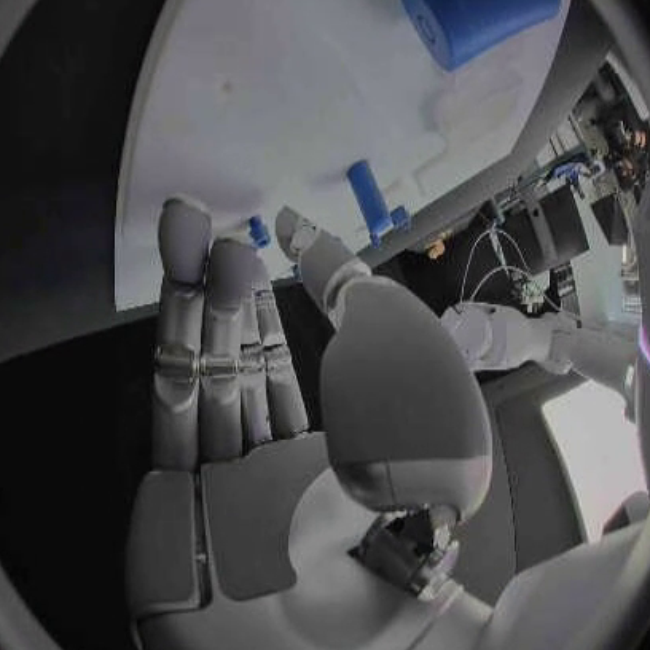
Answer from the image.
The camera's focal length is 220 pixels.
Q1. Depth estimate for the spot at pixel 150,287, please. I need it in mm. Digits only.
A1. 140

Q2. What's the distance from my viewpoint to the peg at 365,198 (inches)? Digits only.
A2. 4.8

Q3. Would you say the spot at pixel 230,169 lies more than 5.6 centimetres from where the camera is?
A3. Yep

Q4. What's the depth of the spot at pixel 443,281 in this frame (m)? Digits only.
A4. 2.673

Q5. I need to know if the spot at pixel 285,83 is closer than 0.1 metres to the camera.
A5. Yep

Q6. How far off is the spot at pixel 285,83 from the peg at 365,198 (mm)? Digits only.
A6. 75

